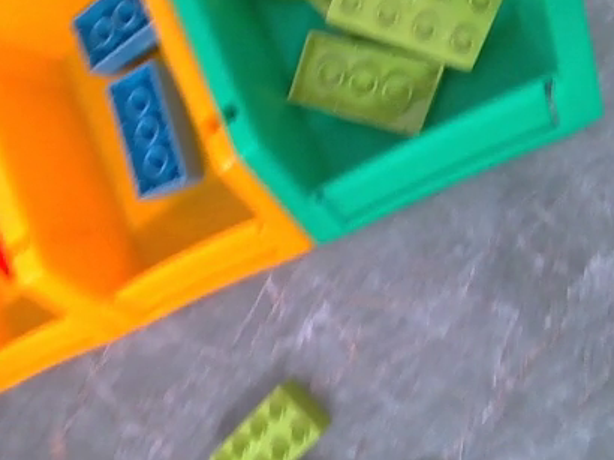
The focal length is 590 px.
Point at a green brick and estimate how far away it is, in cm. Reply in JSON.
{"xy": [351, 78], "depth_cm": 26.3}
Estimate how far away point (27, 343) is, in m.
0.33
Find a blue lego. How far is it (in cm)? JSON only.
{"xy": [116, 32], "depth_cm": 30.6}
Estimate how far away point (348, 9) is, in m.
0.24
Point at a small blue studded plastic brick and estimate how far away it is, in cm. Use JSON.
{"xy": [149, 107], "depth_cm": 30.1}
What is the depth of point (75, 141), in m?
0.33
